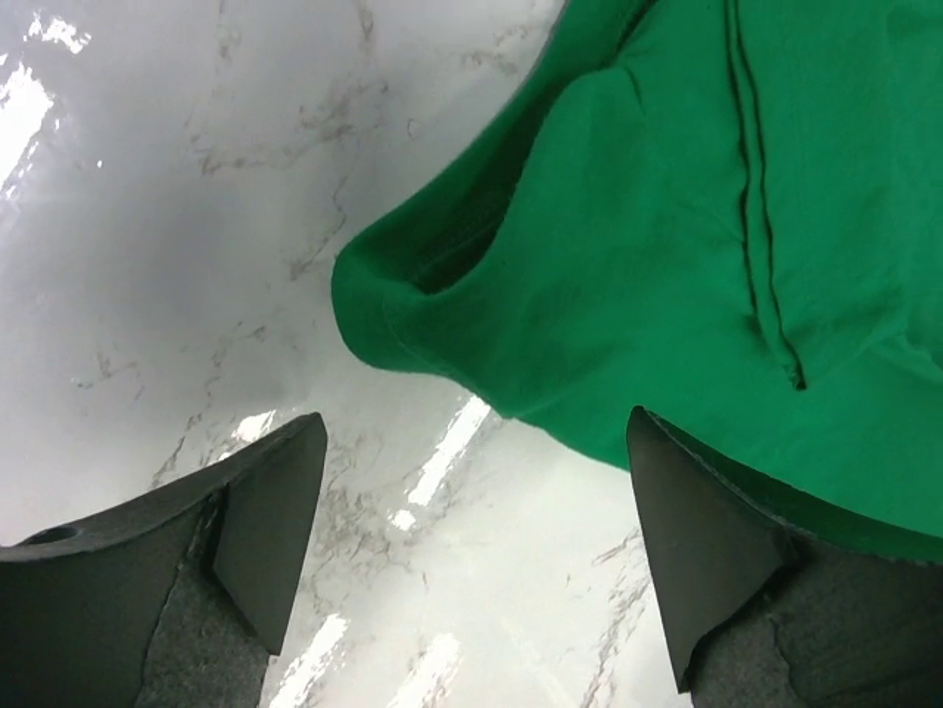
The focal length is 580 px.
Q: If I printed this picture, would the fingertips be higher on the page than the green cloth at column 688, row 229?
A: no
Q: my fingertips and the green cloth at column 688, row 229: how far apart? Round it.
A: ~10 centimetres
